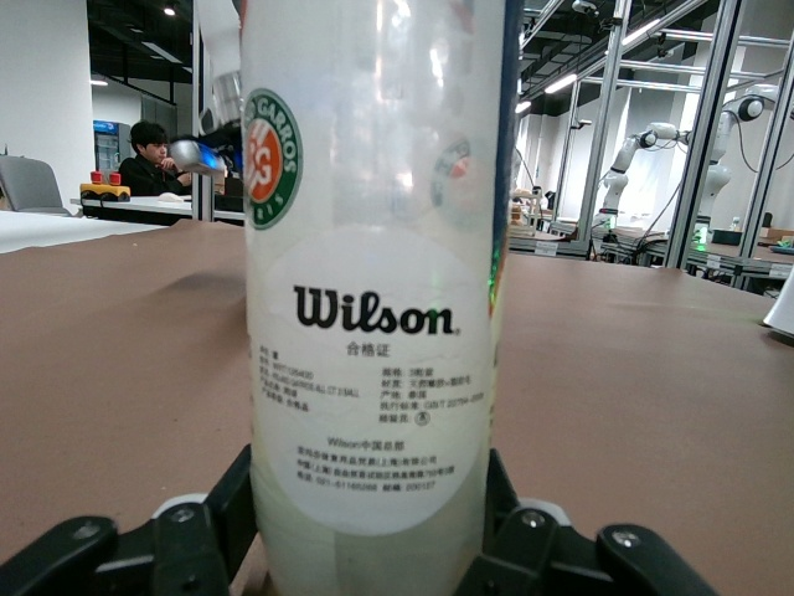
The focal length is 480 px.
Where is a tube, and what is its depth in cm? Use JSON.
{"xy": [374, 248], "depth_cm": 9.4}
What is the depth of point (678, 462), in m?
0.251
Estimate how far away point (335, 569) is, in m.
0.107
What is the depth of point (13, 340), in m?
0.327
